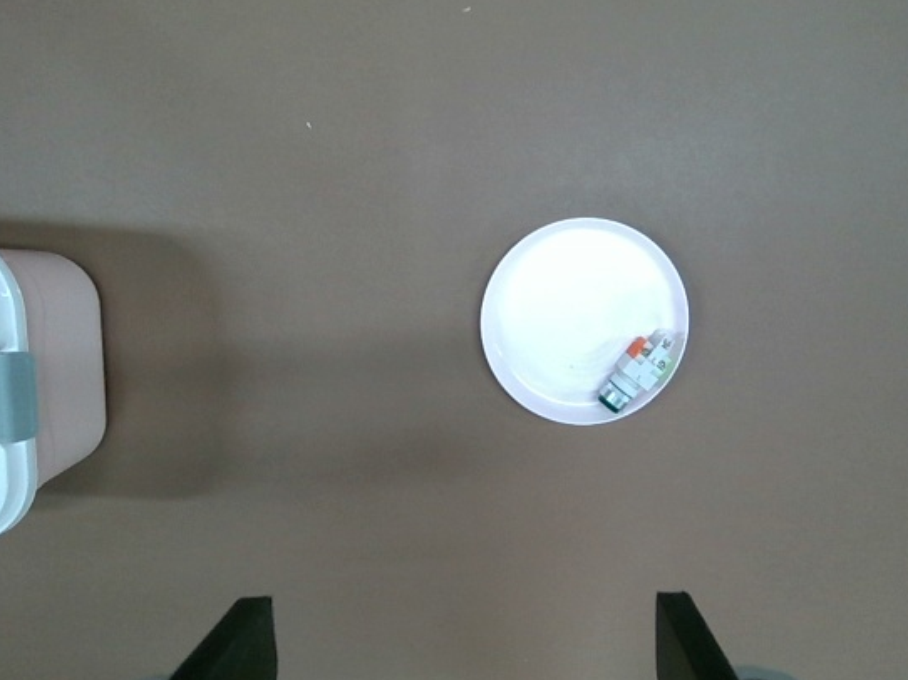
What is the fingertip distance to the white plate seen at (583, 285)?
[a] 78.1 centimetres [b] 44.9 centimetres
[b]
